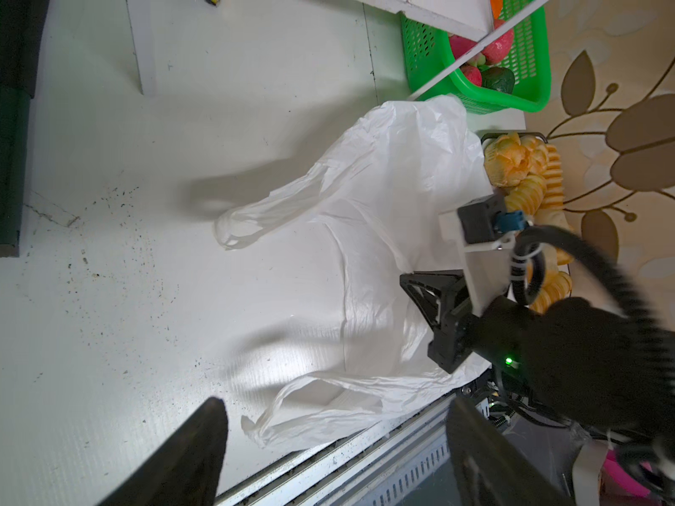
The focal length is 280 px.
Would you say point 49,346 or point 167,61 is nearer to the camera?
point 49,346

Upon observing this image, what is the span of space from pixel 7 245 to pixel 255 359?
0.21m

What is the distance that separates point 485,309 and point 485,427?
198 mm

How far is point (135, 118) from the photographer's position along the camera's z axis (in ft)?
0.85

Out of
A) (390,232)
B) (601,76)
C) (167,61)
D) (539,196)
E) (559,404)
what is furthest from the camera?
(601,76)

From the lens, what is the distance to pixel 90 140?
0.793 feet

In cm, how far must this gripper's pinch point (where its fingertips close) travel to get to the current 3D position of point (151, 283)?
23.6

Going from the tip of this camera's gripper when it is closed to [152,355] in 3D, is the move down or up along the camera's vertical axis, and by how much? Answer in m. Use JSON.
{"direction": "down", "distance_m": 0.036}

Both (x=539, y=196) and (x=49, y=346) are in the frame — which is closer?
(x=49, y=346)

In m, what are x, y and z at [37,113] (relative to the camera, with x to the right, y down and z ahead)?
(-0.239, -0.104, 0.226)

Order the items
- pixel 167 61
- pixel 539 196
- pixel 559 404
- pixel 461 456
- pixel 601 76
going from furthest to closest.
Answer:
pixel 601 76 → pixel 539 196 → pixel 167 61 → pixel 559 404 → pixel 461 456

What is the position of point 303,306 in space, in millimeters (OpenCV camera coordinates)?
(-39, 59, 329)

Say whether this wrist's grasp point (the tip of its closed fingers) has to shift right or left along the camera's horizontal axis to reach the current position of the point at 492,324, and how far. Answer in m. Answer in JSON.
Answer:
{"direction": "right", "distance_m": 0.134}

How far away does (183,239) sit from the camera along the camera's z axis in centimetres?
27.2

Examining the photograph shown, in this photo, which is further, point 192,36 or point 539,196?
point 539,196

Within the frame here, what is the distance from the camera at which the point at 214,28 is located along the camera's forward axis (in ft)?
0.97

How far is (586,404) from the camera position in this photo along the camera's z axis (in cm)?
15.3

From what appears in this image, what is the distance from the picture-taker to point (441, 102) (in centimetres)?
34.7

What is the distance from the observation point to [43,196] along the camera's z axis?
0.23 meters

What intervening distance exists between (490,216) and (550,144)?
1.657ft

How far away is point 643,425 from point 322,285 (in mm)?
268

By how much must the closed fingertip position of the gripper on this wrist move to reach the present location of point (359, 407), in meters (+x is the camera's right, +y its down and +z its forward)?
(0.027, 0.121, 0.241)

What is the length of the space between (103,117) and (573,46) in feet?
2.65

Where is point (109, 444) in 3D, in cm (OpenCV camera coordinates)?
(-19.1, 15.0, 23.6)

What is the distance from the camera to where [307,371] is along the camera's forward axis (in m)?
0.33

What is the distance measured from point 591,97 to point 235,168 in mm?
701

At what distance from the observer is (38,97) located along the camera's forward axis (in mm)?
227
